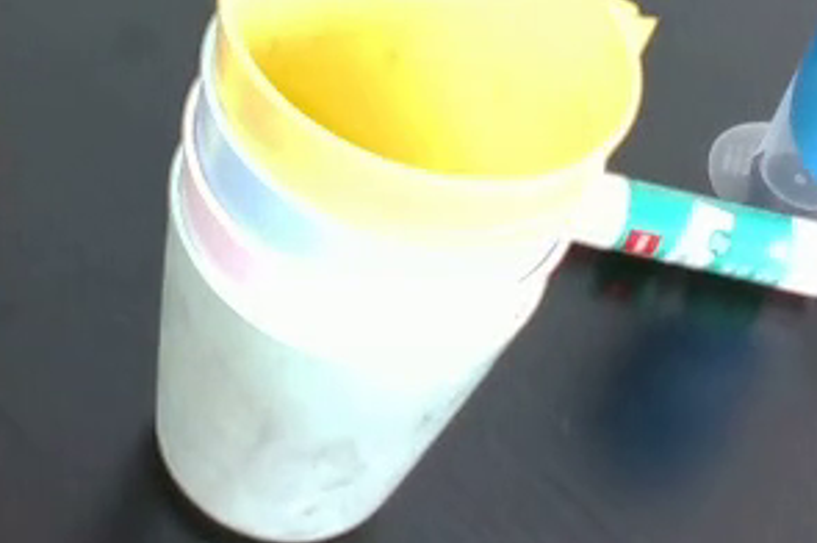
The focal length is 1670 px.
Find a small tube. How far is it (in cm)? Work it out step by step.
Location: (710, 234)
Opposite edges: (702, 271), (718, 201)
Apparent span = sqrt((718 - 702)**2 + (271 - 201)**2) = 72 px
True span ~ 1.9 cm
Depth = focal length * true span / apparent span = 1670 * 1.9 / 72 = 44.1 cm
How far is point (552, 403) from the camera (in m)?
0.400
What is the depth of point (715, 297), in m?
0.444
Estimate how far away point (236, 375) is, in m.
0.317
